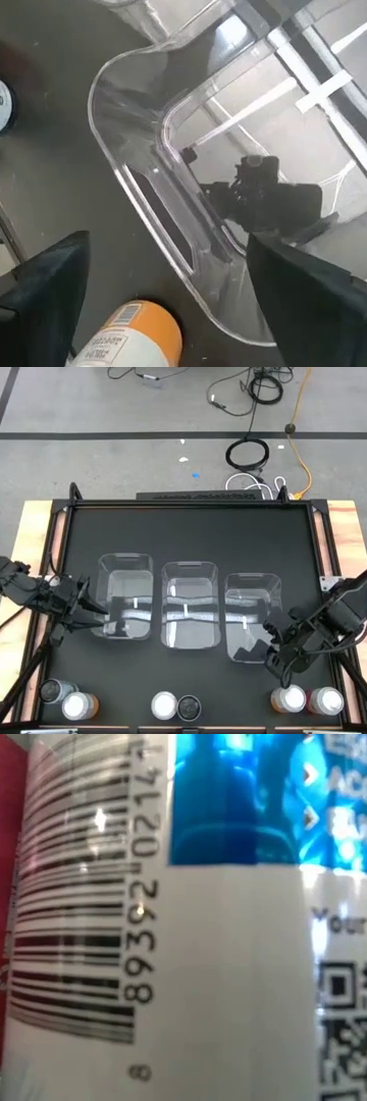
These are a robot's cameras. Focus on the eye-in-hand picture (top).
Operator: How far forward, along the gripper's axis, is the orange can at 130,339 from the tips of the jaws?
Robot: About 7.3 cm.
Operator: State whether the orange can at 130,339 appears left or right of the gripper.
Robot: I'm going with left.
